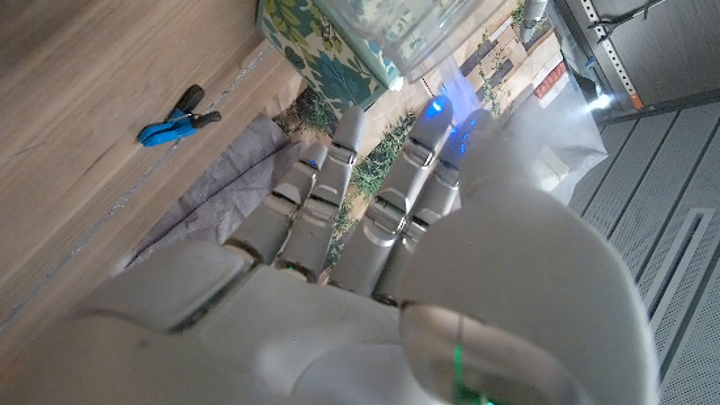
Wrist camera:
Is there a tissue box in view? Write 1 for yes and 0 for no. 1
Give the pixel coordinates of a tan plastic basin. I'd need a view that shows the tan plastic basin, and this one doesn't.
